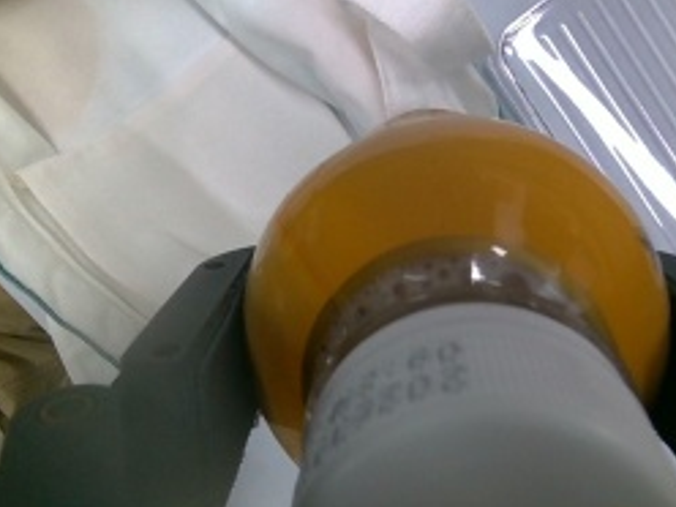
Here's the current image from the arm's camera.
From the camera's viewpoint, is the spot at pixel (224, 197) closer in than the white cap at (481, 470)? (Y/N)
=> N
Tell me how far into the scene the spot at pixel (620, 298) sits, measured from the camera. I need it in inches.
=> around 3 in
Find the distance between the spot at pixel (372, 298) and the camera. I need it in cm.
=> around 7 cm
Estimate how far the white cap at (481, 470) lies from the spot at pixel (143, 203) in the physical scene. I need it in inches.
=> around 12 in
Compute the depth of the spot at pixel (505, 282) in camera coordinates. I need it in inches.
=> around 3 in
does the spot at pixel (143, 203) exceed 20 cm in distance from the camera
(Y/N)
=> Y
